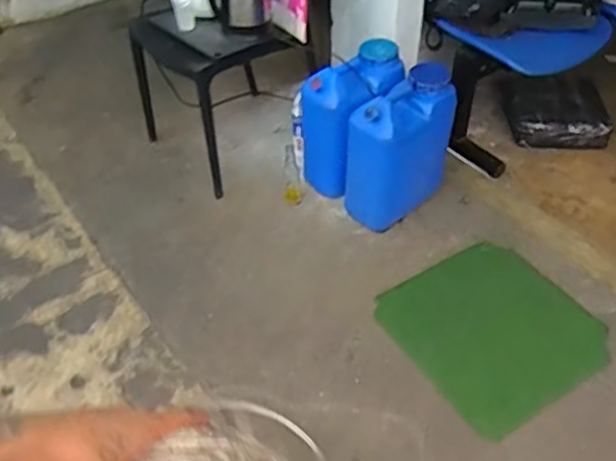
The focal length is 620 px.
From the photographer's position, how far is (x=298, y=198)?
6.374ft

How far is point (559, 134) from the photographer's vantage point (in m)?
2.11

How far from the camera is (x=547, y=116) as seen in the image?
7.027 feet

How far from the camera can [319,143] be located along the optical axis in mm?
1874

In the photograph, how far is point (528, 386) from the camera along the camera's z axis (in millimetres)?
1483

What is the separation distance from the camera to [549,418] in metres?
1.42

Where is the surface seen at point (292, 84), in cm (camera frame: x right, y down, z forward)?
(-5.8, -54.5, 232.1)

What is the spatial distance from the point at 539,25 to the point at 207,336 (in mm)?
1374

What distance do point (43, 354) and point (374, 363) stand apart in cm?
84.3

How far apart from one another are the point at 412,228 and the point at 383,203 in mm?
136

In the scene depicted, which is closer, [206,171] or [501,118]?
[206,171]

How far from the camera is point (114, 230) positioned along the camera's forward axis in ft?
6.39

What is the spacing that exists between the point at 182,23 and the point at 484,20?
91.4 centimetres

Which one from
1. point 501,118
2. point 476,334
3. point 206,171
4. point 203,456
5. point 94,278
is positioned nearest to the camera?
point 203,456

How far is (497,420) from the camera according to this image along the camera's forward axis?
143.2 cm

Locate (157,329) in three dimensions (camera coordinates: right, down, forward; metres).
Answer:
(-0.402, 0.264, 1.655)

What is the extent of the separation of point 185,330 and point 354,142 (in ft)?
2.28

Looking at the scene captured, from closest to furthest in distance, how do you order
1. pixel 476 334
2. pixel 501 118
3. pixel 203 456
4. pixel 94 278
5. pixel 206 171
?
pixel 203 456, pixel 476 334, pixel 94 278, pixel 206 171, pixel 501 118

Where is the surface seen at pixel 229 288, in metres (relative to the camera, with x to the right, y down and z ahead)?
(-0.221, 0.162, 1.732)

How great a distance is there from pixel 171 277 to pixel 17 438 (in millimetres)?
1376

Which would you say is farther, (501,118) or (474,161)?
(501,118)

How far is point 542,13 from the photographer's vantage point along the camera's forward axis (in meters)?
1.93

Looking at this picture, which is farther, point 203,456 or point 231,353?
point 231,353
